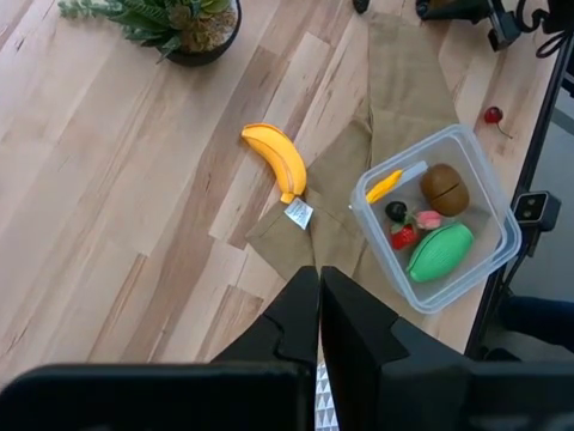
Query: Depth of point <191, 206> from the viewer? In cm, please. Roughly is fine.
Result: Around 43 centimetres.
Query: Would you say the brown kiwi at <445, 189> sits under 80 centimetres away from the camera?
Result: Yes.
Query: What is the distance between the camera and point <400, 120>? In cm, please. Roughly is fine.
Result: Around 50 centimetres.
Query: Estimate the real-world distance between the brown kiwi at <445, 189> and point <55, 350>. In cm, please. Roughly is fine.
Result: Around 45 centimetres.
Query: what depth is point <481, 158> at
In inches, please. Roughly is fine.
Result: Around 18 inches.
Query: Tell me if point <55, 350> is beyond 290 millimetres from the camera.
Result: Yes.
